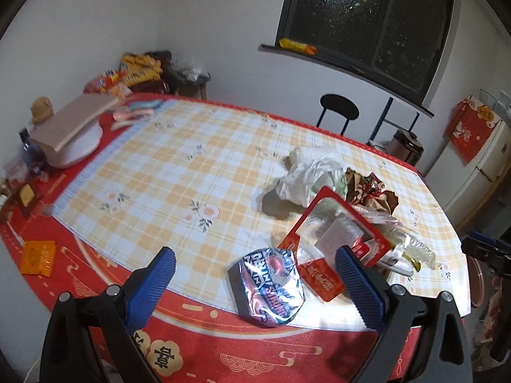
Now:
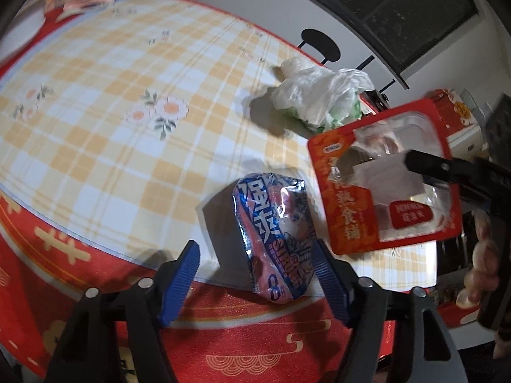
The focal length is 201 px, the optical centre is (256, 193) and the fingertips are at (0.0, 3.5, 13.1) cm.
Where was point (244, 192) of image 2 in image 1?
[247, 261]
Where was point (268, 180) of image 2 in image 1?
[266, 252]
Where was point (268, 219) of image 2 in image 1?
[264, 275]
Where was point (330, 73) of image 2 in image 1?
[307, 167]
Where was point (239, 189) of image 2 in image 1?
[244, 259]
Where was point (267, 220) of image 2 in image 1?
[263, 276]
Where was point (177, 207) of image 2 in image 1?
[212, 270]
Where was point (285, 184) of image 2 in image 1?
[277, 254]
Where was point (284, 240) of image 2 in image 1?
[274, 288]
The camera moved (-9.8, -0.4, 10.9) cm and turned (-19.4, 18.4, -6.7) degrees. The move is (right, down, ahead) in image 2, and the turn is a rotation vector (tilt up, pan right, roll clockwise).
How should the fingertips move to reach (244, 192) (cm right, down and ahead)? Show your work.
In image 1: (247, 261)
Lens distortion: small
Corrected for the turn = (247, 261) rotated by (19.4, -18.4, 6.7) degrees = (177, 187)
Shift in x = 177 - 244 = -67 px
Pixels from centre = 177 - 256 = -79 px
Depth = (focal length * move right - pixels from centre * move ahead) / shift = (201 * (-9.8) - (-79) * 10.9) / (-67) = (-1969.8 - (-861.1)) / (-67) = -1108.7 / (-67) = 16.5 cm
Right of the camera = (x - centre x) * depth / focal length = (244 - 256) * 16.5 / 201 = -1.0 cm
Down from the camera = (y - centre y) * depth / focal length = (192 - 193) * 16.5 / 201 = -0.1 cm
From the fingertips = (right, down, depth) - fingertips = (-1.0, -0.1, 16.5) - (0.0, 3.5, 13.1) = (-1.0, -3.6, 3.4) cm
Is that point where the fingertips would close? no
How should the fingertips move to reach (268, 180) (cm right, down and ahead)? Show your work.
In image 1: (266, 252)
Lens distortion: small
Corrected for the turn = (266, 252) rotated by (19.4, -18.4, 6.7) degrees = (197, 180)
Shift in x = 197 - 268 = -71 px
Pixels from centre = 197 - 256 = -59 px
Depth = (focal length * move right - pixels from centre * move ahead) / shift = (201 * (-9.8) - (-59) * 10.9) / (-71) = (-1969.8 - (-643.1)) / (-71) = -1326.7 / (-71) = 18.7 cm
Right of the camera = (x - centre x) * depth / focal length = (268 - 256) * 18.7 / 201 = 1.1 cm
Down from the camera = (y - centre y) * depth / focal length = (180 - 193) * 18.7 / 201 = -1.2 cm
From the fingertips = (right, down, depth) - fingertips = (1.1, -1.2, 18.7) - (0.0, 3.5, 13.1) = (1.1, -4.7, 5.6) cm
Is that point where the fingertips would close? no
